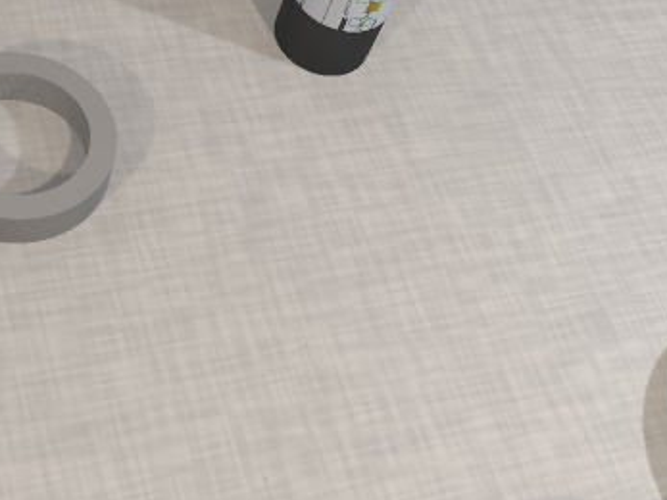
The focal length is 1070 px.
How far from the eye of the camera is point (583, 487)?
0.557 metres

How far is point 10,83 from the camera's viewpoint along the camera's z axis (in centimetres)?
55.4

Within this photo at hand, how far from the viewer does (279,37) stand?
0.638 metres

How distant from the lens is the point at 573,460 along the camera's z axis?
563 millimetres

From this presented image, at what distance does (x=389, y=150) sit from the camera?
0.627 meters

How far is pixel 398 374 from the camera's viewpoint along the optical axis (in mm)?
556

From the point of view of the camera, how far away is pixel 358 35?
61.5 centimetres
